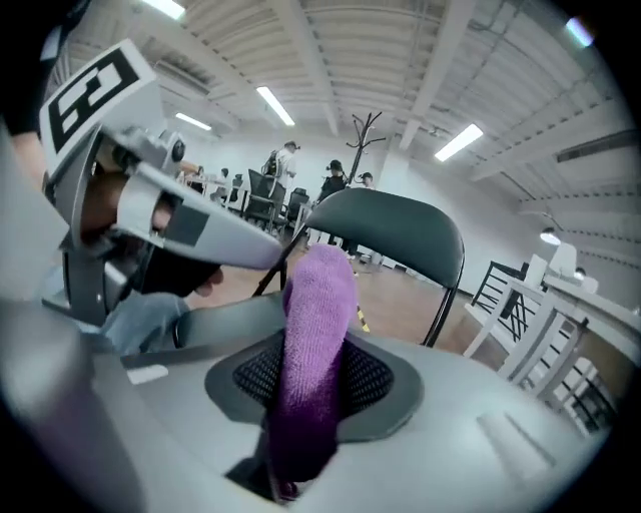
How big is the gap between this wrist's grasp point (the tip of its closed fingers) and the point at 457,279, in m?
0.325

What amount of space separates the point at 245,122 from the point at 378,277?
541.2 cm

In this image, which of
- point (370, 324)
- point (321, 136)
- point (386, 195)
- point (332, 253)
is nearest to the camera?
point (332, 253)

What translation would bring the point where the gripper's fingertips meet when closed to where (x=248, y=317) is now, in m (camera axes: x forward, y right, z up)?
(0.211, -0.153, -0.096)

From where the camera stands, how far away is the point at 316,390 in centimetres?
6.7

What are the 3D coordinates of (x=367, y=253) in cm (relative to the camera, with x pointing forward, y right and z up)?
(333.8, 111.2, -2.4)

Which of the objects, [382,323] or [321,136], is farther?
[321,136]

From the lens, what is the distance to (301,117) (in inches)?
116.63

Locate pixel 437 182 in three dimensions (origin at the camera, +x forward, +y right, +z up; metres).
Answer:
(2.716, 2.692, 1.586)

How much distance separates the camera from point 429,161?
2.676 meters

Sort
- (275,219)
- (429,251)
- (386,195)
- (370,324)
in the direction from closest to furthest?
1. (429,251)
2. (386,195)
3. (370,324)
4. (275,219)

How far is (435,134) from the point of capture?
5.369ft

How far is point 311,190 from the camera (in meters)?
3.443

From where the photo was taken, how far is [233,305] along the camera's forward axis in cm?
33.6

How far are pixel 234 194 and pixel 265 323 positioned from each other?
4552mm

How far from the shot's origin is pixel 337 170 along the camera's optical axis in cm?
217.9

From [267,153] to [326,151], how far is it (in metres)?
1.578

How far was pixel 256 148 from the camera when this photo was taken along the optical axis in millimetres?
3537

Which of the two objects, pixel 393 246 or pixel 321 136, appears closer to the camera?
pixel 393 246

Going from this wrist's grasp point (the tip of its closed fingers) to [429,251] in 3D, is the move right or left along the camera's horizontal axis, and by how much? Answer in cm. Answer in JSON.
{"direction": "right", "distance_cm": 25.4}

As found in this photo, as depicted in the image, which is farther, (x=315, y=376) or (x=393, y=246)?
(x=393, y=246)

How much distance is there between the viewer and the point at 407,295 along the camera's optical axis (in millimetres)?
1899

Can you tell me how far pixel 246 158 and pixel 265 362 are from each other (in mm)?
4935

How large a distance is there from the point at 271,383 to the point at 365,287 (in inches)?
72.58

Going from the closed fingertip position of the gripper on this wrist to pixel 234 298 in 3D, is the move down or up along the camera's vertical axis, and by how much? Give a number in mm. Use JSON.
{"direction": "down", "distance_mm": 261}

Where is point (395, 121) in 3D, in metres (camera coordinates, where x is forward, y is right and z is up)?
(2.214, 1.509, 2.575)
